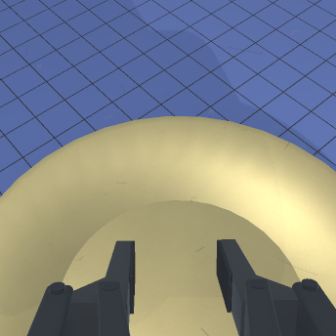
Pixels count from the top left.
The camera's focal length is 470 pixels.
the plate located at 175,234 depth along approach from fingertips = 14 mm.
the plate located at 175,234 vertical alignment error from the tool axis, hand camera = 2 mm up.
